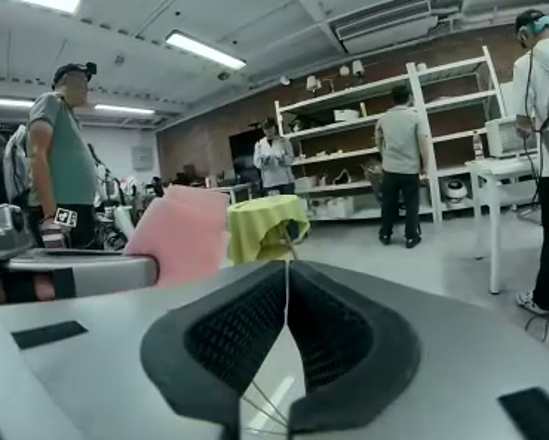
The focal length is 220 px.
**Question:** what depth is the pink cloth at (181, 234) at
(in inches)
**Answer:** It's 7.5 inches away.

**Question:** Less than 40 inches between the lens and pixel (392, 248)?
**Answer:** nope

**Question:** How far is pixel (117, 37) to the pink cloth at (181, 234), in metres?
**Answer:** Best guess: 3.297 metres.

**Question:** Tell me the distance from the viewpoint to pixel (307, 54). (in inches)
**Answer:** About 119.6 inches.

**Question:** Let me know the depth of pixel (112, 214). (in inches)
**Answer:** Approximately 97.1 inches.

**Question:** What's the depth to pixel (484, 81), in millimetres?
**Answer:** 1820 millimetres, roughly.

